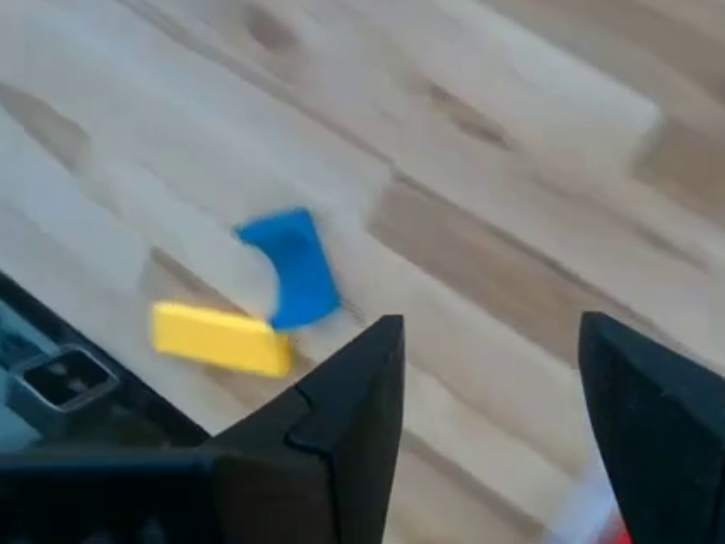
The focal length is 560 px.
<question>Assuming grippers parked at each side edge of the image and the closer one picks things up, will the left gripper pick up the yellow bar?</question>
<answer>yes</answer>
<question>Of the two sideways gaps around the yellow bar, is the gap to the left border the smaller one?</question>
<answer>yes</answer>
